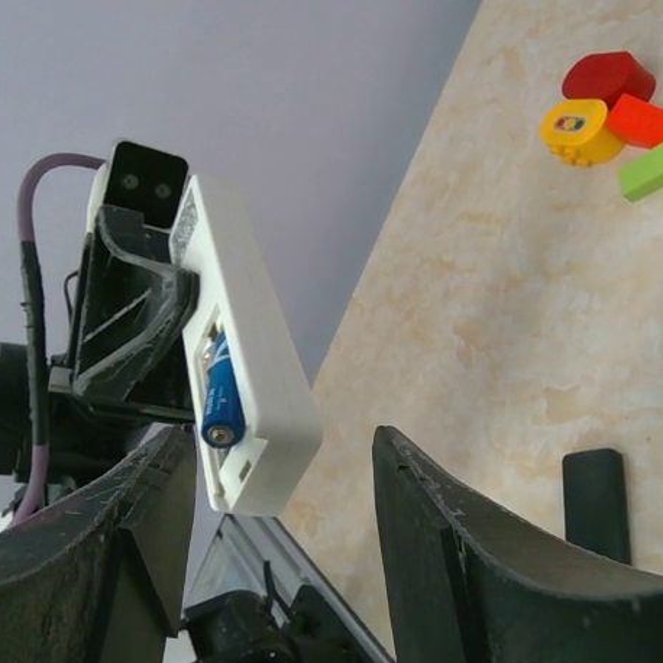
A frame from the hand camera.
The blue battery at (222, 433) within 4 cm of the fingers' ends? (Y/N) Y
